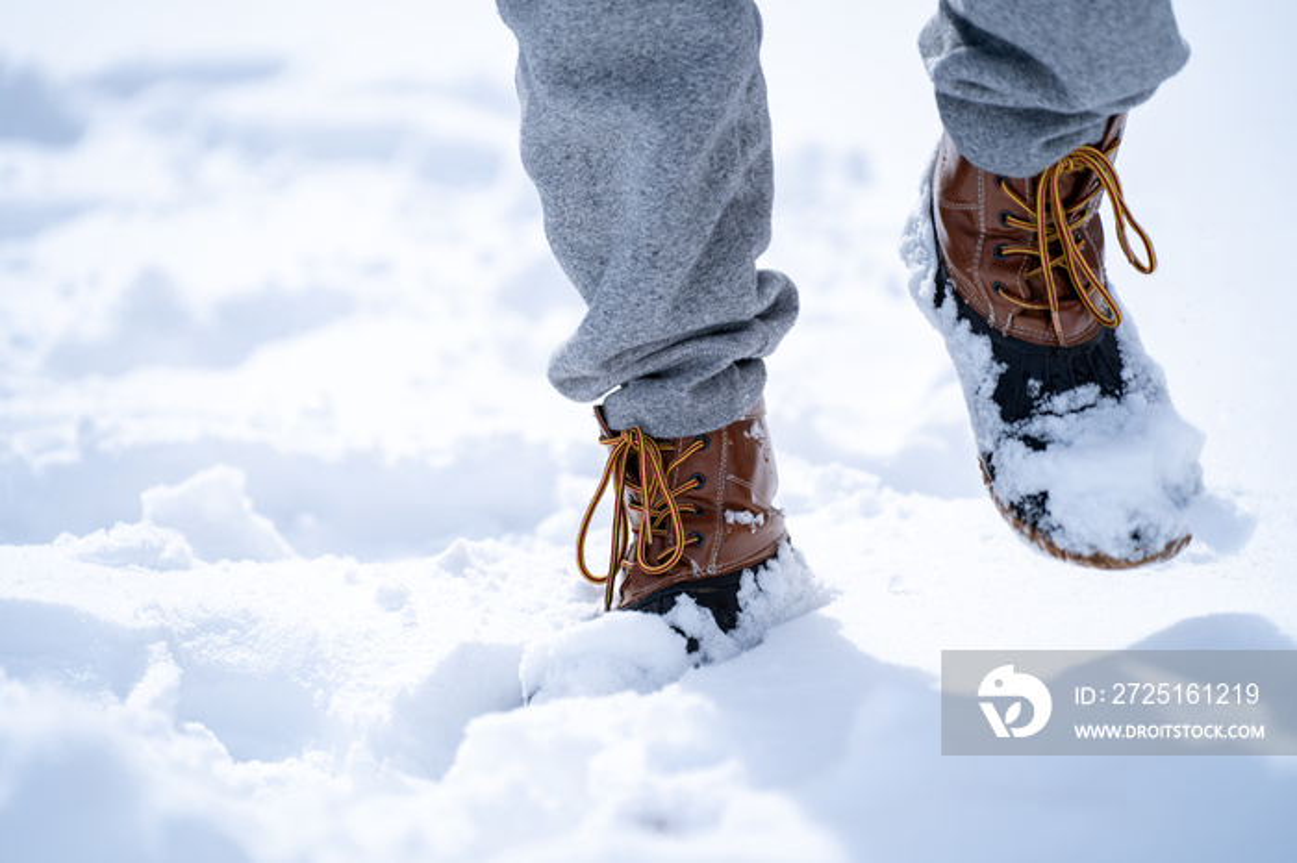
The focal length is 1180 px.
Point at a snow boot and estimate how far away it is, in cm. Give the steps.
Pixel: (1058, 360)
Edges: (947, 137), (1125, 567)
Size in pixels = √((1125 - 947)² + (567 - 137)²) = 465 px
Real size ≈ 29.0 cm
Depth = focal length · real size / size in pixels = 1180 · 29.0 / 465 = 73.6 cm
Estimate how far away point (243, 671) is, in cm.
77.9
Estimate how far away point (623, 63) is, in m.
0.730
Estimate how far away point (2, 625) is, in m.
0.738
